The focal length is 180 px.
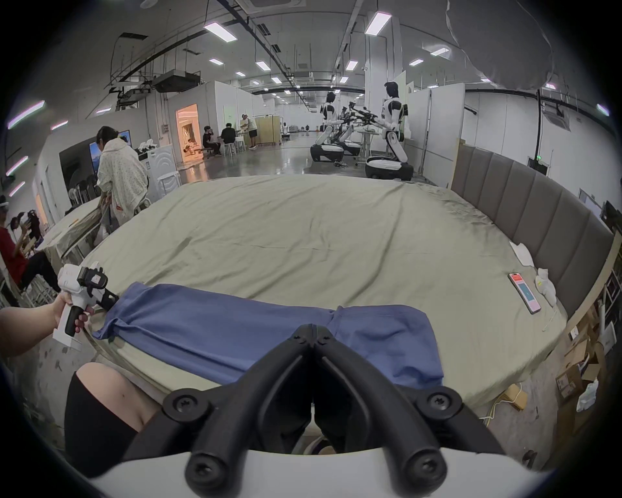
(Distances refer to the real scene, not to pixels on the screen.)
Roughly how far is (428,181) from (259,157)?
14.427 feet

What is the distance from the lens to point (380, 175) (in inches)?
94.53

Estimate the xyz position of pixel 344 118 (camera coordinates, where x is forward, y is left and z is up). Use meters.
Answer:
(3.261, -0.718, 2.778)

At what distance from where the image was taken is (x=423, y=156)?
2.786 meters

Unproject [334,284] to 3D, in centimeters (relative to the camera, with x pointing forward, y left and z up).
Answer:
(37.3, -4.9, -7.2)

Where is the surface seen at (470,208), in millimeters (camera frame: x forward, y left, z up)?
(749, -875, 220)

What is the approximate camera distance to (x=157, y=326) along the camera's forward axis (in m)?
0.254

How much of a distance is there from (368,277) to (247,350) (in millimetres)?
282

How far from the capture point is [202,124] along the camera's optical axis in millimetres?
5269

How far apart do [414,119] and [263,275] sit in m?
4.241

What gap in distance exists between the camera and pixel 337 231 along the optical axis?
1.771 ft

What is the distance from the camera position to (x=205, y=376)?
0.666 ft

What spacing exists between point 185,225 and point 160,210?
14.05 inches

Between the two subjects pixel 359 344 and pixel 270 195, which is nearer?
pixel 359 344

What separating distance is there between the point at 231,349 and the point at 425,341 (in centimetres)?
30.2

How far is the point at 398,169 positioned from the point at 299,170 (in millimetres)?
1794

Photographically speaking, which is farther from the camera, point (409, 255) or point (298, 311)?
point (409, 255)

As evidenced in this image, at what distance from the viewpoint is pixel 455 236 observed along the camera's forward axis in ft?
1.752

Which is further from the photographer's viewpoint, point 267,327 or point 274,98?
point 274,98

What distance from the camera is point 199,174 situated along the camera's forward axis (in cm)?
377.6

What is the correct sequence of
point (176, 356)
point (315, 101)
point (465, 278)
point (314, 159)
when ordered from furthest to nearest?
point (315, 101) > point (314, 159) > point (465, 278) > point (176, 356)

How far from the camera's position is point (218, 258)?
1.427 ft

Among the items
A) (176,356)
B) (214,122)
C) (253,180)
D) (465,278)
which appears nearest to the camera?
(176,356)
